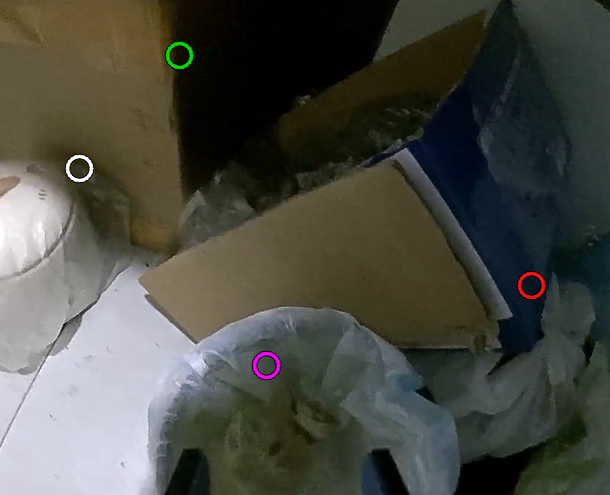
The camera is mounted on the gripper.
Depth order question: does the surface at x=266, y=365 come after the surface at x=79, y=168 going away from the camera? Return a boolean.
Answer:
false
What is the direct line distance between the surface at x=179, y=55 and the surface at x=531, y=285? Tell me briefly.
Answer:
Estimated: 12.5 inches.
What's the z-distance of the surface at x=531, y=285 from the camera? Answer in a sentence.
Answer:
That's 11.7 inches.
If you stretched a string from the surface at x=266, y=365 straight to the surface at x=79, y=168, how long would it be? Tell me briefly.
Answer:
About 13.4 inches, straight-line.
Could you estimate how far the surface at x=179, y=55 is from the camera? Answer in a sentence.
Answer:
Its depth is about 13.3 inches.
